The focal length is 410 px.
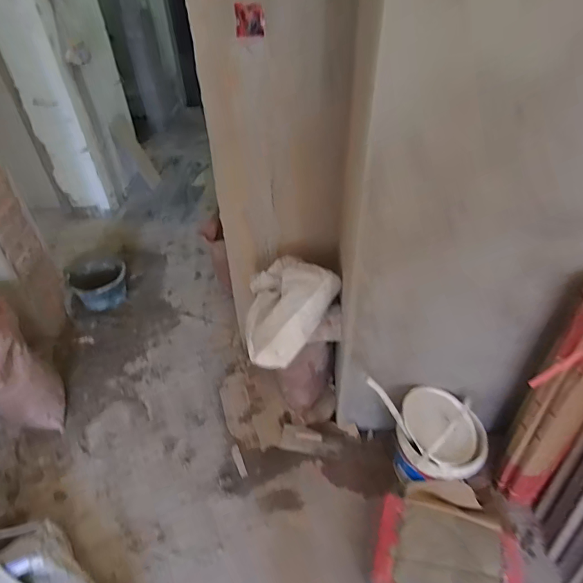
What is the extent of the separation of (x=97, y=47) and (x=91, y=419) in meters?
1.930

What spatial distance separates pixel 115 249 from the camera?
7.449 ft

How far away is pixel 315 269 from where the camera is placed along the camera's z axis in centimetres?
128.0

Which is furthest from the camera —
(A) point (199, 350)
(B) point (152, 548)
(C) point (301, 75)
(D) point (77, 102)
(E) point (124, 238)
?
(E) point (124, 238)

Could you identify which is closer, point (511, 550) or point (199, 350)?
point (511, 550)

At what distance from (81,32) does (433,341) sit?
86.49 inches

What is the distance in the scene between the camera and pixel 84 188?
2.337m

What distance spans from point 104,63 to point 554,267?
241.6 centimetres

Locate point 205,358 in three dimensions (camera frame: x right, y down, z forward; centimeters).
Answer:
(-36.7, 29.1, 172.9)

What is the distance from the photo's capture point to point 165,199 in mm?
2510

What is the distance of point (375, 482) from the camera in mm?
1365

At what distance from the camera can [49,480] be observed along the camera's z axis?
1.341 m

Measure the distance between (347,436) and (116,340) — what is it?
1095 millimetres

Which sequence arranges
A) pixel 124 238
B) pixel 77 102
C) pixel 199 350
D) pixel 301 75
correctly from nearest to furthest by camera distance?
pixel 301 75 → pixel 199 350 → pixel 77 102 → pixel 124 238

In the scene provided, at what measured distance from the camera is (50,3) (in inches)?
72.86

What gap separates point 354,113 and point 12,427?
5.200 feet

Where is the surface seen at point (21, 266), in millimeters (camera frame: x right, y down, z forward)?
(-1055, -93, 1588)

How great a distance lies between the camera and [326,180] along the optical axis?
1.247 meters

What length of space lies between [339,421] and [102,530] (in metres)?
0.843

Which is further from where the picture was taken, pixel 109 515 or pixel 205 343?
pixel 205 343

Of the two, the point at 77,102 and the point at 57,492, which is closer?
the point at 57,492

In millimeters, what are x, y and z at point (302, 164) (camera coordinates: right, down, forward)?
(32, -370, 1222)

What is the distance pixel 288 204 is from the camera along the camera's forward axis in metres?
1.306
